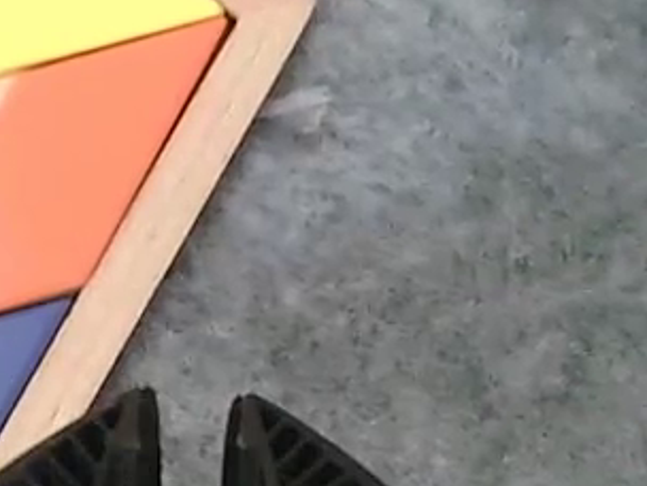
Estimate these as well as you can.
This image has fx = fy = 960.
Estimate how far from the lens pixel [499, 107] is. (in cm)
17
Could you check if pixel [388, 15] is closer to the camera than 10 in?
yes
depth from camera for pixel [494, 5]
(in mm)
173
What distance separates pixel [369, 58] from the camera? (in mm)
169
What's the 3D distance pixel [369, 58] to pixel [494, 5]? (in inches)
1
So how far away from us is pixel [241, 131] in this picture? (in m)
0.16
